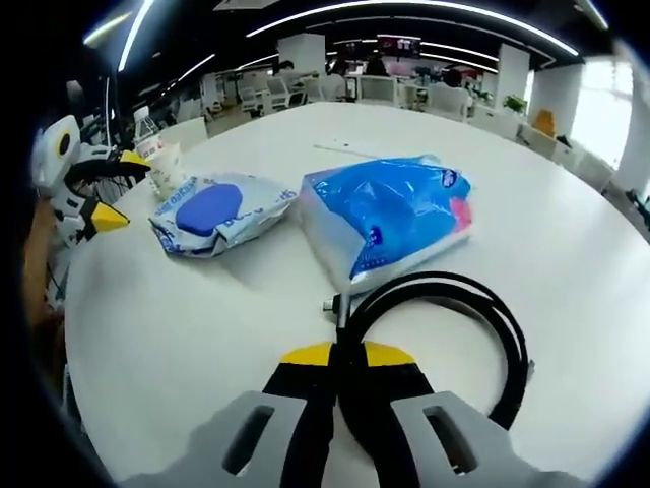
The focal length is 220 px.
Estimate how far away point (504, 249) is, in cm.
17.7
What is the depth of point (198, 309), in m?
0.140
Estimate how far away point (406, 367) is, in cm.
7.7
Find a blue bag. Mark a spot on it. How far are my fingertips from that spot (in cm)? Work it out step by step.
Where the fingertips would meet: pixel (361, 335), depth ≈ 12.8 cm
Blue bag: pixel (390, 224), depth ≈ 13.1 cm
Ahead = object depth - fingertip depth = 13.1 - 12.8 = 0.3 cm
Right of the fingertips ≈ 1.8 cm
Down from the fingertips ≈ -7.0 cm
Distance = √(ahead² + right² + down²) = √(0.3² + 1.8² + (-7.0)²) = 7.2 cm
